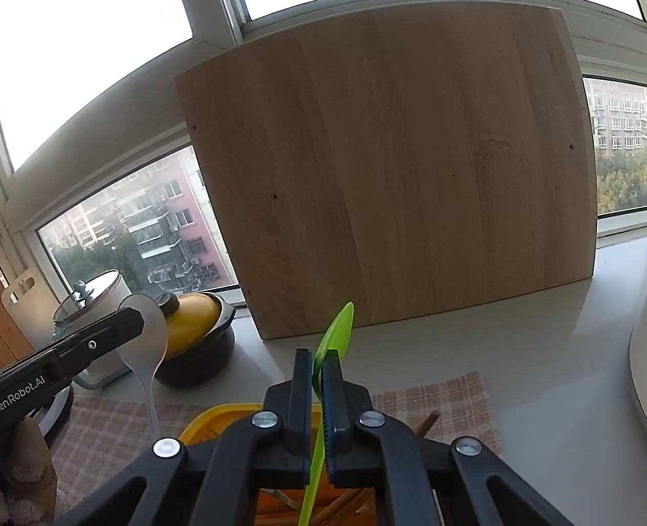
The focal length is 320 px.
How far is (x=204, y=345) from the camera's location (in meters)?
0.38

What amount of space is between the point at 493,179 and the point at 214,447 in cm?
39.8

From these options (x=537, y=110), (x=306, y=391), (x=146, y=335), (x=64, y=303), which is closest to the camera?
(x=306, y=391)

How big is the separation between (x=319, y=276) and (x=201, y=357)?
0.641 ft

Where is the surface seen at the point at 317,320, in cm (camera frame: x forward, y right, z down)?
(44.8, -0.9, 8.4)

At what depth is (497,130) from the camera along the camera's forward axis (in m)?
0.32

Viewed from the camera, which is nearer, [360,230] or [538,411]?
[538,411]

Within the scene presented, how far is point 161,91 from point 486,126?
0.44 meters

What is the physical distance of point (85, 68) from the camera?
14.43 inches

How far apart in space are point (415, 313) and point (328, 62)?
348 millimetres

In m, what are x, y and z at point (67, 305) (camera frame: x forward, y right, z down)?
(0.444, -0.484, 0.075)

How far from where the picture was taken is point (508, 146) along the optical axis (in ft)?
1.06

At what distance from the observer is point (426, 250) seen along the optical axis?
1.281 ft

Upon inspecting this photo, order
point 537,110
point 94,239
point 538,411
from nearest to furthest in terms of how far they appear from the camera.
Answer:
point 538,411 → point 537,110 → point 94,239

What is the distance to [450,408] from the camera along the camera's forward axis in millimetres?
283

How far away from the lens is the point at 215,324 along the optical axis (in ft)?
1.32

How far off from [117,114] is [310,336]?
1.547 ft

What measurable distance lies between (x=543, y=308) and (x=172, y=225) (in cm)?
65.2

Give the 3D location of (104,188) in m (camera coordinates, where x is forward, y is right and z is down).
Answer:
(0.497, -0.427, -0.152)

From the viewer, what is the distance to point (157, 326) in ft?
0.59

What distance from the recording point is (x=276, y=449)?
68mm

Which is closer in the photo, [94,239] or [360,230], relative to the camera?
[360,230]

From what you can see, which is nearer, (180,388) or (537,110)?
(537,110)
